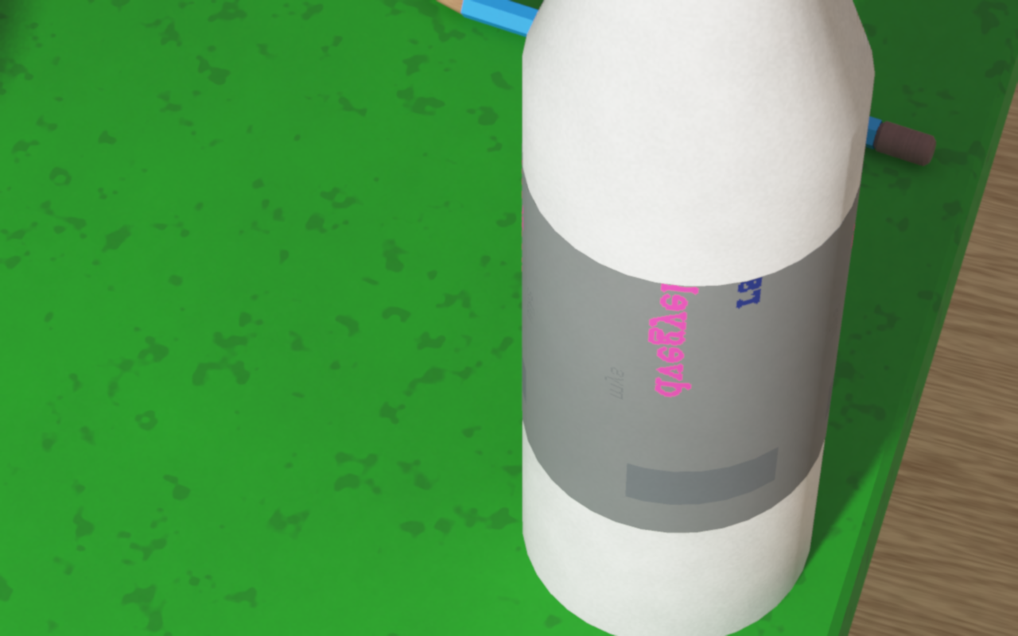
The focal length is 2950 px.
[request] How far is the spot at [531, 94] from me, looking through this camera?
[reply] Around 49.7 cm.
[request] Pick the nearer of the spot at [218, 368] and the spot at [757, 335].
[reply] The spot at [757, 335].
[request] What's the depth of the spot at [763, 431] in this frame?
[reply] Around 54.2 cm.
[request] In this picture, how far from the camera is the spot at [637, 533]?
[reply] Around 56.4 cm.
